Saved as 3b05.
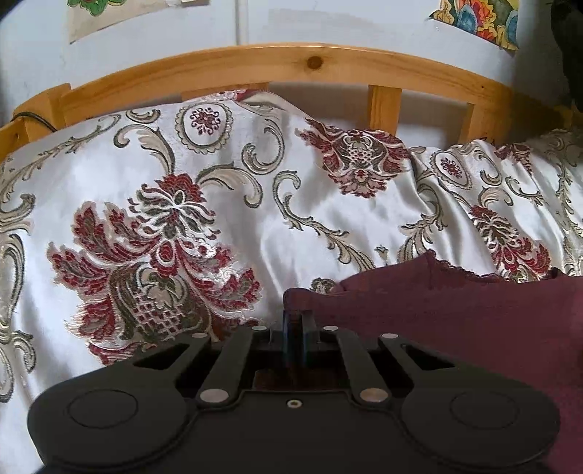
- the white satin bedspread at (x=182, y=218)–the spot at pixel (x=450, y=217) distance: 26.2 centimeters
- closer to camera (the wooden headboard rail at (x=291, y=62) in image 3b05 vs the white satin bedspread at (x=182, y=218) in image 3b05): the white satin bedspread
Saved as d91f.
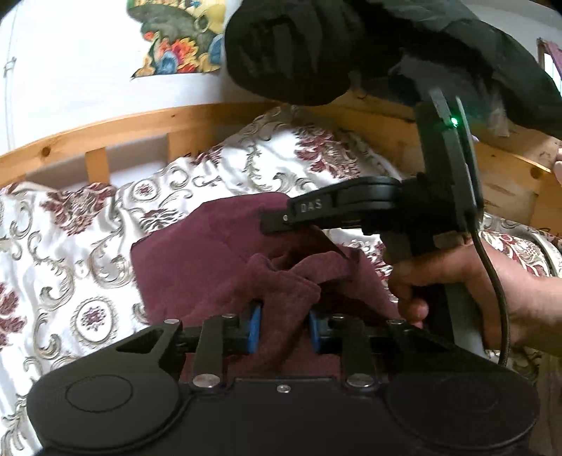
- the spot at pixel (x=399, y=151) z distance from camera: 52.8 centimeters
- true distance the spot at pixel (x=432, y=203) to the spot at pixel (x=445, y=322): 7.8 centimeters
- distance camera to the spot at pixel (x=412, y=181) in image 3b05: 30.0 centimeters
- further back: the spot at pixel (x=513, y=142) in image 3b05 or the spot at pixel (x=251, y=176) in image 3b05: the spot at pixel (x=513, y=142) in image 3b05
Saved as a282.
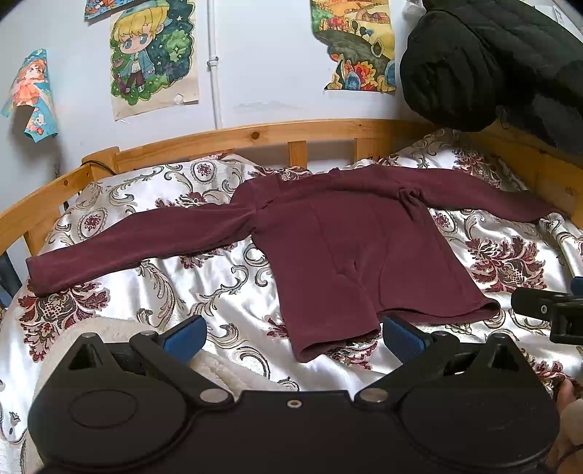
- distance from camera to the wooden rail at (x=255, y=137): 64.7 centimeters
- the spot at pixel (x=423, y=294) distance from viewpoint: 34.9 centimeters
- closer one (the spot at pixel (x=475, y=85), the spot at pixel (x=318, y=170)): the spot at pixel (x=475, y=85)
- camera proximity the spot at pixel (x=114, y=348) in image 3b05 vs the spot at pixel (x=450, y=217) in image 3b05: the spot at pixel (x=114, y=348) in image 3b05
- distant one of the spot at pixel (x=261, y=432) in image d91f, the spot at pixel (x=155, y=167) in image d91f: the spot at pixel (x=155, y=167) in image d91f
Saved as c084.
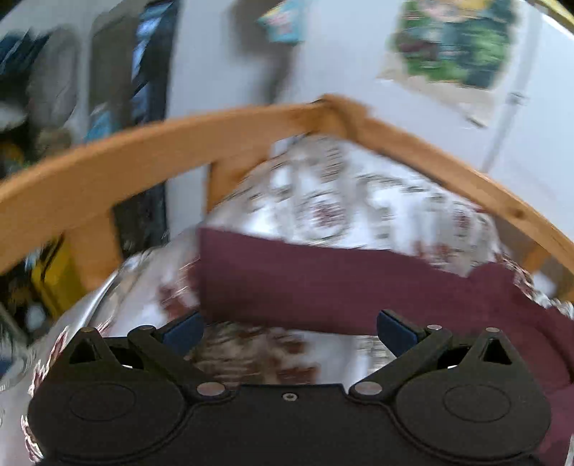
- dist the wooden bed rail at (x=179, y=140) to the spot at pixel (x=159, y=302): 15.3 centimeters
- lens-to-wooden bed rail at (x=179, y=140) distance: 23.1 centimeters
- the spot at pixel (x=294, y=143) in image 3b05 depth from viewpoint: 30.3 centimeters
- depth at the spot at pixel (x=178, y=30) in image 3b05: 27.5 centimeters
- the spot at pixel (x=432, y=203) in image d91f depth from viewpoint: 12.8 centimeters
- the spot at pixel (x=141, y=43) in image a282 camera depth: 49.4 centimeters
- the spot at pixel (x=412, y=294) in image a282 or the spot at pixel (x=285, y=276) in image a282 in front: the spot at pixel (x=412, y=294) in image a282
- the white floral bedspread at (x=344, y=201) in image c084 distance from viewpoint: 33.6 centimeters
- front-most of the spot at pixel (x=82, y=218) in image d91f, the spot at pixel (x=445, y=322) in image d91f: the spot at pixel (x=445, y=322) in image d91f
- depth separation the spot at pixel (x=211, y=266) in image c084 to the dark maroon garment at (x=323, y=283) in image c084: 4.5 centimeters
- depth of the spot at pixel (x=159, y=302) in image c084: 20.1 centimeters
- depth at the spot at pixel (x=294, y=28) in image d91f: 30.9 centimeters
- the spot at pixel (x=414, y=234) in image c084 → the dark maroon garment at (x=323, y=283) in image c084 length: 17.2 centimeters
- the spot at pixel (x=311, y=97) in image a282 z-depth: 68.0 centimeters
